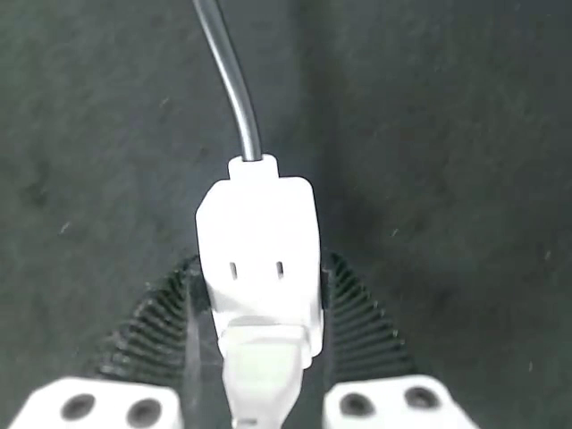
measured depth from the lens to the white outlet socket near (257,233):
0.105 meters
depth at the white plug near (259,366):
0.102 meters
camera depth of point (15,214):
0.133 meters
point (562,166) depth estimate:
0.132 meters
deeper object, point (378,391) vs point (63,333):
point (63,333)
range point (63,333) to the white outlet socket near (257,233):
0.090 meters
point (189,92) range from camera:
0.124 meters
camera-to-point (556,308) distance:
0.146 meters
